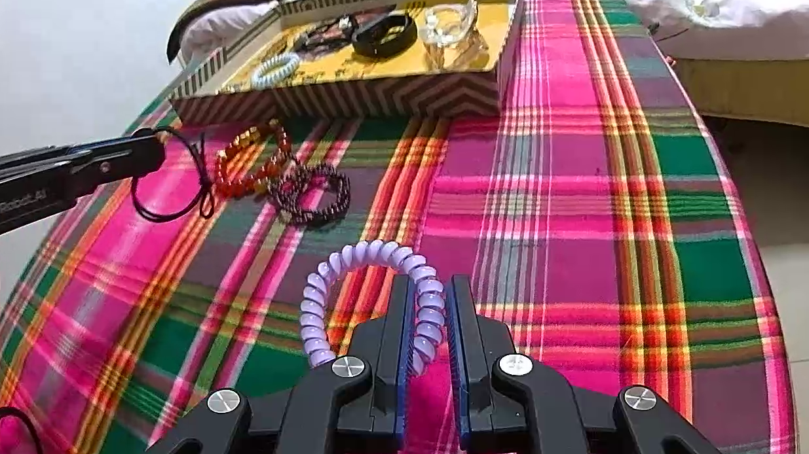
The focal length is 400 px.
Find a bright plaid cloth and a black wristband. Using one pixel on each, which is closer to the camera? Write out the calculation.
Bright plaid cloth: at (591, 215), depth: about 18.7 cm
Black wristband: at (372, 38), depth: about 36.9 cm
Depths: 18.7 < 36.9
Closer to the camera: bright plaid cloth
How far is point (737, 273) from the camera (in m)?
0.142
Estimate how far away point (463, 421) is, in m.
0.067
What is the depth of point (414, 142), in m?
0.255
